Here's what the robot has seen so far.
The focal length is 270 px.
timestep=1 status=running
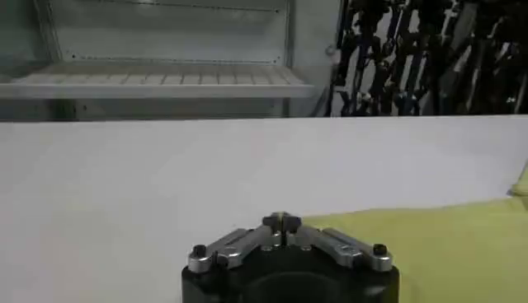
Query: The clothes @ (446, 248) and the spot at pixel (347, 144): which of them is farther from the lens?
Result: the spot at pixel (347, 144)
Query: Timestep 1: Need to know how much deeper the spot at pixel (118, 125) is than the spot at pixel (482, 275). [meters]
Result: 0.196 m
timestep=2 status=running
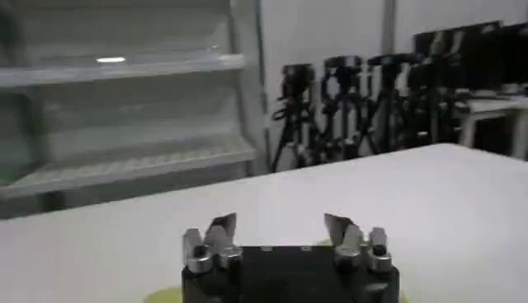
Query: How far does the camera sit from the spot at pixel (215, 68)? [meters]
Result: 1.028 m
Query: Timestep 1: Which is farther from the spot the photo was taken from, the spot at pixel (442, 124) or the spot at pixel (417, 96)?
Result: the spot at pixel (417, 96)
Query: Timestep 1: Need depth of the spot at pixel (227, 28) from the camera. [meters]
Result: 1.101 m
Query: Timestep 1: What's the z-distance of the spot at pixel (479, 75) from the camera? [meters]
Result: 1.125 m
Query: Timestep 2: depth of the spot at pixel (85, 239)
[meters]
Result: 0.456 m
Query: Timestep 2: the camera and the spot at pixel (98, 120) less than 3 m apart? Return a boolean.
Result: true
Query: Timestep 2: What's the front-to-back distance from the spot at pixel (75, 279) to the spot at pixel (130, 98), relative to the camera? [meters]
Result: 0.916 m
